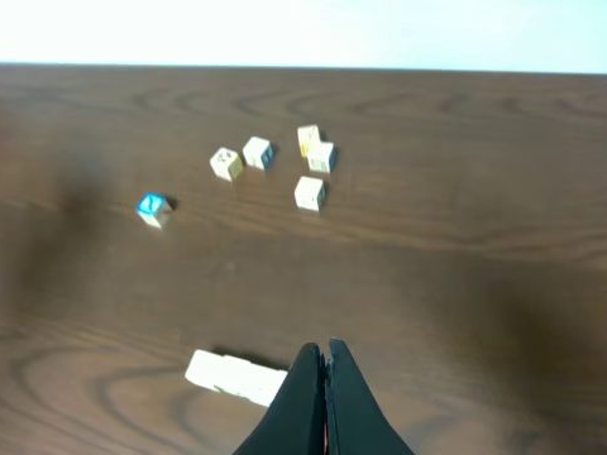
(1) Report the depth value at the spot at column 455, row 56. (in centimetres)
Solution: About 63.2 centimetres from the camera.
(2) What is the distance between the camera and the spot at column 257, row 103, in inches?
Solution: 26.9 inches.
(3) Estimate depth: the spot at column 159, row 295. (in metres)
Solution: Approximately 0.506 metres.
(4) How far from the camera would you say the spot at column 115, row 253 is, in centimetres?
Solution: Around 55.1 centimetres.
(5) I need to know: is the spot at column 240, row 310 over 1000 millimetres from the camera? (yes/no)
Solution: No
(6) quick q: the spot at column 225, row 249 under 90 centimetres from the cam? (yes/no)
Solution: Yes
